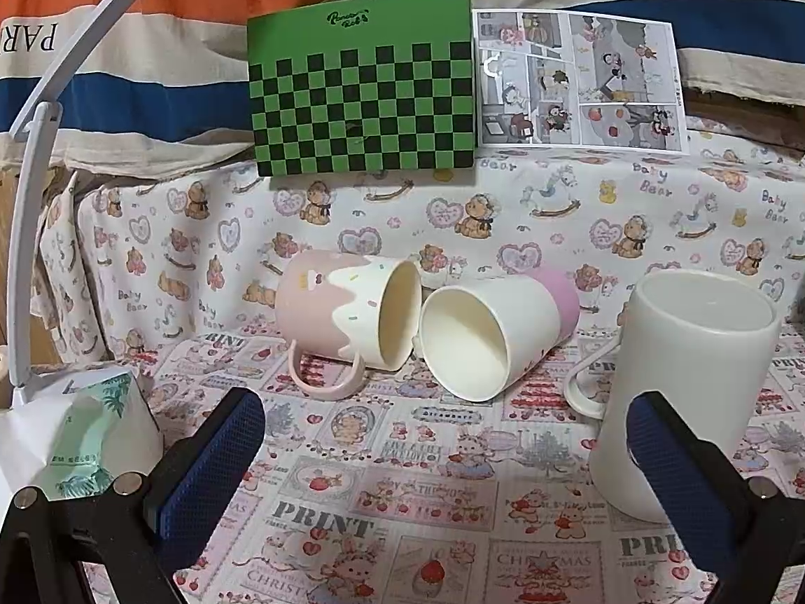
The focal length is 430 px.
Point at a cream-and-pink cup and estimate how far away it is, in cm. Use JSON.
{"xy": [345, 307], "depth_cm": 28.2}
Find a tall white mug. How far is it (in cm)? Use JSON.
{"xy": [698, 335], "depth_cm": 14.4}
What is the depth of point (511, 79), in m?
0.397
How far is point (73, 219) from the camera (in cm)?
36.5
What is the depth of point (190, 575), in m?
0.139
